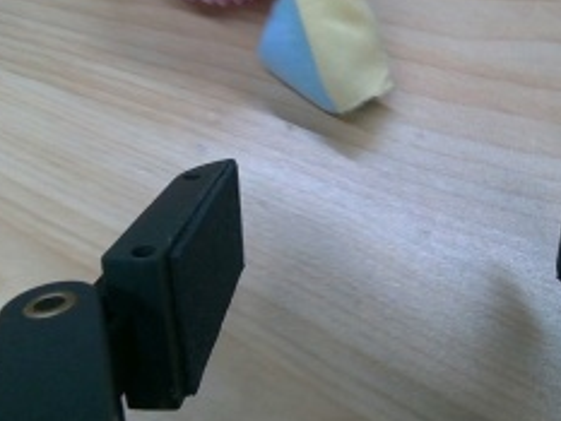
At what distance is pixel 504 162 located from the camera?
0.121 m

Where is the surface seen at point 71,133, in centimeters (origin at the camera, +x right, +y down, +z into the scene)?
(-5.2, -2.0, 14.0)

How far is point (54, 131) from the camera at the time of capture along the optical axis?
0.140m

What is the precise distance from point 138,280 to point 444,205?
0.075 meters

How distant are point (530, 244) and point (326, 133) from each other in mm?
56

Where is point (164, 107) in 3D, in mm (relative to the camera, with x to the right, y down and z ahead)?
(-29, -27, 139)

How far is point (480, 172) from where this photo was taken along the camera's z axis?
0.398ft

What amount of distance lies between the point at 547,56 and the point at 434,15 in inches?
1.33

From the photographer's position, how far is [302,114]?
5.27 inches

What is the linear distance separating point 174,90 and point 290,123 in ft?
0.107

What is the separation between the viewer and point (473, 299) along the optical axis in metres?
0.110

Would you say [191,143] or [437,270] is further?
[191,143]

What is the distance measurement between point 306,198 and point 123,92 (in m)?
0.058

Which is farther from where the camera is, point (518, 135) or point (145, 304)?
point (518, 135)

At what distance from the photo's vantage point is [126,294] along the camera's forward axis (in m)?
0.071

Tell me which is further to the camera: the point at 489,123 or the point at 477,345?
the point at 489,123

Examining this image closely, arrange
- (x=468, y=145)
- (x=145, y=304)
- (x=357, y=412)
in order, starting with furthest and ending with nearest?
(x=468, y=145) > (x=357, y=412) > (x=145, y=304)

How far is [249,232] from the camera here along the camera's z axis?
0.403 feet

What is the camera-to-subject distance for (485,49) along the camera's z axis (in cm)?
13.6

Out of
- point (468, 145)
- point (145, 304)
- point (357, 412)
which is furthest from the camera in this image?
point (468, 145)

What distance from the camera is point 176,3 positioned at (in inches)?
6.05

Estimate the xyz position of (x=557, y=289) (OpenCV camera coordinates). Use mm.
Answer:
(60, 18, 108)

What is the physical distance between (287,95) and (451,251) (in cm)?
5.8
